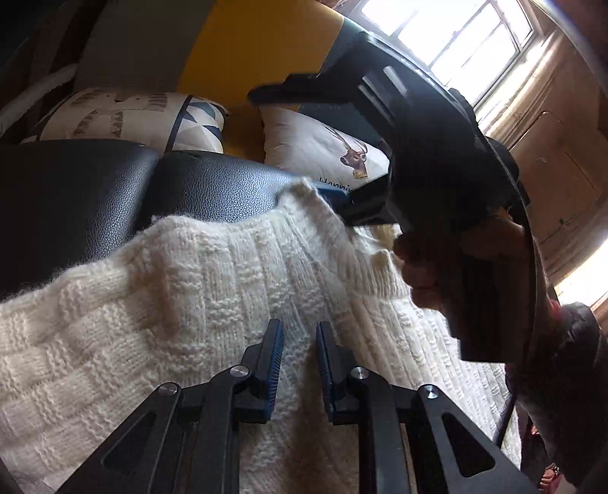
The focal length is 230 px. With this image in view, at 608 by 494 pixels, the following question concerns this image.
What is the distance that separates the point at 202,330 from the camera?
0.108 m

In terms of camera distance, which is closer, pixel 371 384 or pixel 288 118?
pixel 371 384

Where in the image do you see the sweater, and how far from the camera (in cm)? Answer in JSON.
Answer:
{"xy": [190, 323], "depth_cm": 10.5}

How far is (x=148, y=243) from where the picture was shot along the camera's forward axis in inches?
4.34

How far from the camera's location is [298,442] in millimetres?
91

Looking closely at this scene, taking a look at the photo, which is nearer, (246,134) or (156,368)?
(156,368)

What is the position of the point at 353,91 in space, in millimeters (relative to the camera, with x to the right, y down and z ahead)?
(24, -78, 84)

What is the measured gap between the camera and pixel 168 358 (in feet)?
0.309

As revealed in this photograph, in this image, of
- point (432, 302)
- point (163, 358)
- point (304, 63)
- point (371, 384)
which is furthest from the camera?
point (304, 63)

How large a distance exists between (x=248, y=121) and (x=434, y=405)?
76.3 centimetres

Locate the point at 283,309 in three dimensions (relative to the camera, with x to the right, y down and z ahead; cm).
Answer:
(-1.0, 2.8, 13.6)

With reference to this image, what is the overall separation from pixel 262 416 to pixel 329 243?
0.453 ft

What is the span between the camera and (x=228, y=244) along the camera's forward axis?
0.451 feet

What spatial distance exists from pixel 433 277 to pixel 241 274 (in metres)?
0.114

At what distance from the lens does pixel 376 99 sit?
0.084m

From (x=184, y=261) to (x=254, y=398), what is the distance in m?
0.080

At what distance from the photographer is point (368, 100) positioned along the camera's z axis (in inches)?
3.31

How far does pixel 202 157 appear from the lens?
19.0 cm
